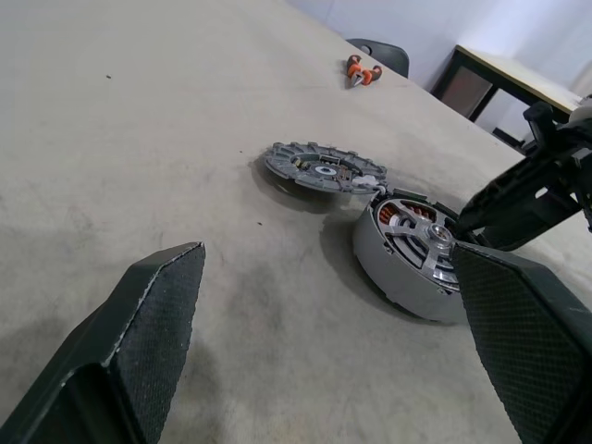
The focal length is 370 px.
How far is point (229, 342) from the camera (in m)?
0.138
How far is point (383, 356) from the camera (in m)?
0.162
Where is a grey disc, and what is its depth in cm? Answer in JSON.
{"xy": [324, 168], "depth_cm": 24.4}
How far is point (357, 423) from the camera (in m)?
0.136
